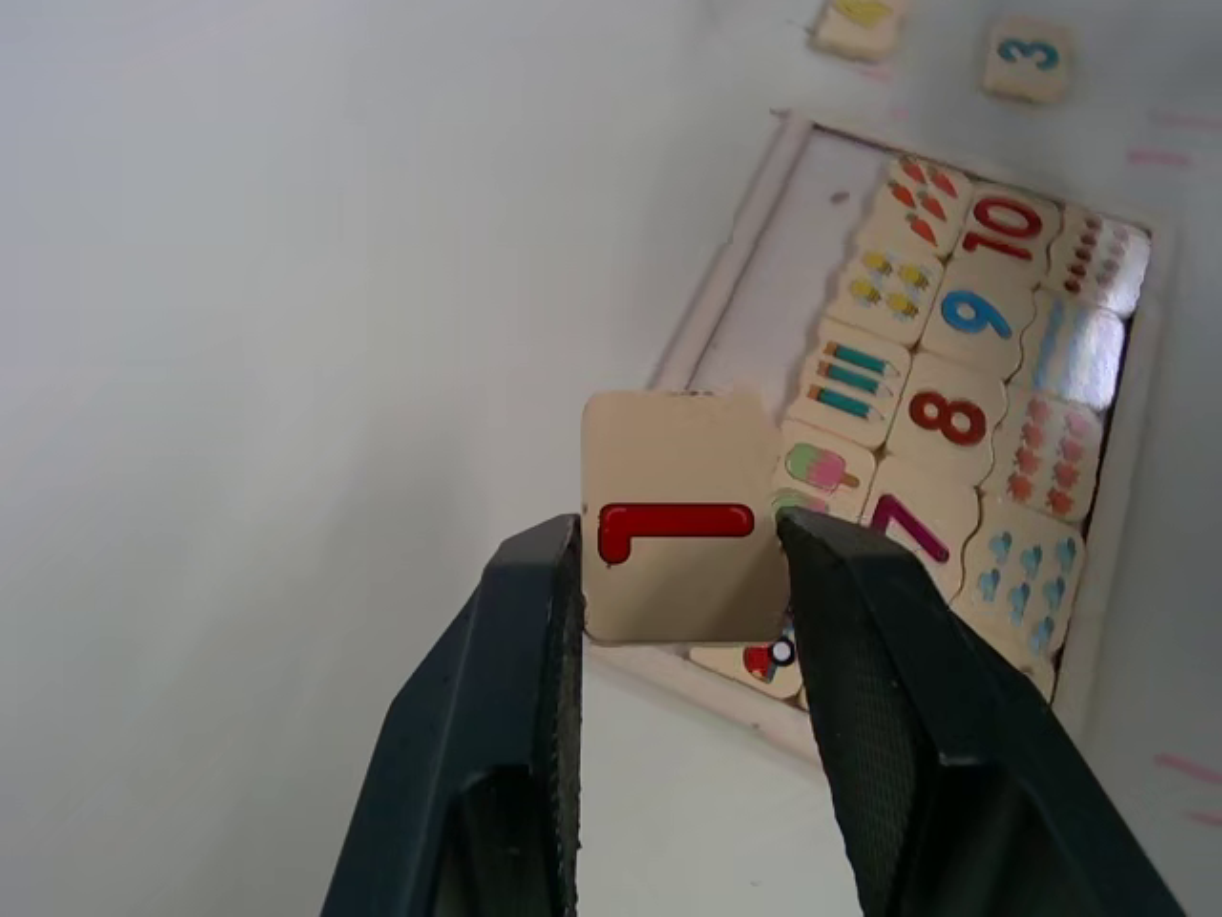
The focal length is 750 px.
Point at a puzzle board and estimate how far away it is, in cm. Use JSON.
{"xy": [940, 319], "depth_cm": 21.8}
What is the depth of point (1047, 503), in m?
0.195
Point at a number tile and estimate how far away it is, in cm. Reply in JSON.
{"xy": [951, 405], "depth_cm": 20.6}
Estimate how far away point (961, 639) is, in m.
0.068
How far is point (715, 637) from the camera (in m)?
0.097
